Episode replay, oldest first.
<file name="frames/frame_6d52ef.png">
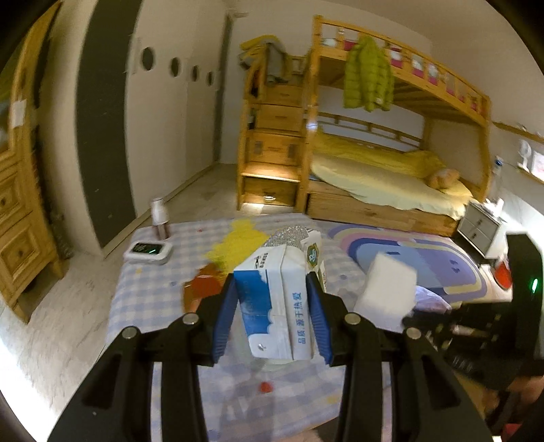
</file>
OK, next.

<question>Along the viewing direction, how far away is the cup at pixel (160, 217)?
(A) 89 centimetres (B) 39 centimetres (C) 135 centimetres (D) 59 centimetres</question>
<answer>B</answer>
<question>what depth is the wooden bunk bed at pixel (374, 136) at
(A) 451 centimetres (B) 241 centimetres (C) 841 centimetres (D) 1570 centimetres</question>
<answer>B</answer>
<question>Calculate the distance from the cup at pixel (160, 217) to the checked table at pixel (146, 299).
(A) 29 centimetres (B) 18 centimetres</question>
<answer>B</answer>
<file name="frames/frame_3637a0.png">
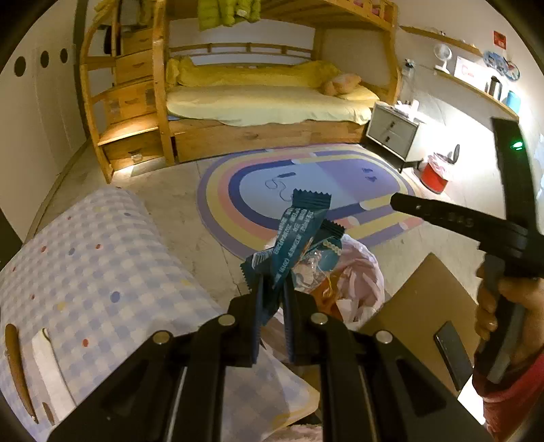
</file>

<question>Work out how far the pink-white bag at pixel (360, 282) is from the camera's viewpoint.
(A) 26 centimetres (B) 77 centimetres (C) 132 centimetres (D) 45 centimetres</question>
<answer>D</answer>
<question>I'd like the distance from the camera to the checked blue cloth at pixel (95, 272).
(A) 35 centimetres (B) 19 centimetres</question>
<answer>B</answer>
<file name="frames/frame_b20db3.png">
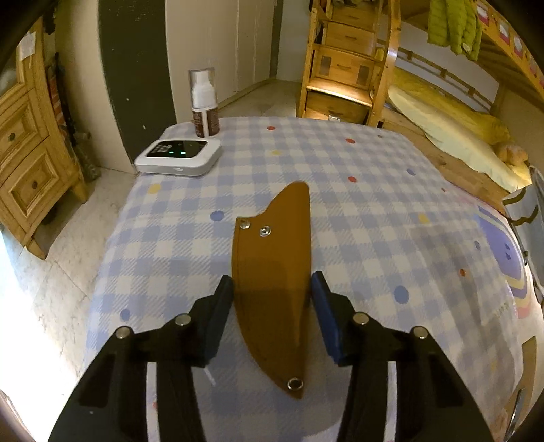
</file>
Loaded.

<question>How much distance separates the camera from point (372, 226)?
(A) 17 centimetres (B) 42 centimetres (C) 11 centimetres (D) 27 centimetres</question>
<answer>A</answer>
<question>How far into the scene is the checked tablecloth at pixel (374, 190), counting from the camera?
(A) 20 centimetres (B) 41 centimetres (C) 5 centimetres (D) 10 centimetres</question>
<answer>A</answer>
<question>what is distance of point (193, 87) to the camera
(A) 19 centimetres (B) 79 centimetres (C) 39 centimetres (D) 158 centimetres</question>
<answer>A</answer>
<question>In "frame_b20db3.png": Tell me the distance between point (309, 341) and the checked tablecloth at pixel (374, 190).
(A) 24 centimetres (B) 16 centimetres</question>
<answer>B</answer>
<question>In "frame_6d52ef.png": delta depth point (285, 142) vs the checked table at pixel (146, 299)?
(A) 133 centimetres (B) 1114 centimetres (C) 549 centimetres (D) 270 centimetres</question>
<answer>A</answer>
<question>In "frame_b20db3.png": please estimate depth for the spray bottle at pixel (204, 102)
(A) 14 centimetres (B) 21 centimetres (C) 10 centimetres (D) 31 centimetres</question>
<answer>B</answer>
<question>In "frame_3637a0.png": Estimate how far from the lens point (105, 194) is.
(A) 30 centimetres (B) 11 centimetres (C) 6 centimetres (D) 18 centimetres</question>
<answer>A</answer>
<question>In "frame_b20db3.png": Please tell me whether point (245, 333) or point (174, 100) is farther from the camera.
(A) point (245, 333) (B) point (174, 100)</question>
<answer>B</answer>
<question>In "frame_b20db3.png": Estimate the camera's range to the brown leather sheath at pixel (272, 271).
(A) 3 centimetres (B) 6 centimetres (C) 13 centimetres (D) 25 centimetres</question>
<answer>C</answer>
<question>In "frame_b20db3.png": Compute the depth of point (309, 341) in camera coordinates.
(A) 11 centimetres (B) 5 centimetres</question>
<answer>A</answer>
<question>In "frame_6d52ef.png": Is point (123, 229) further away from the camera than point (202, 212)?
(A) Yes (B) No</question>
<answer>B</answer>
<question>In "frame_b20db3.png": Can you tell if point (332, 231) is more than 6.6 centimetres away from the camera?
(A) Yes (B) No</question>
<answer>A</answer>
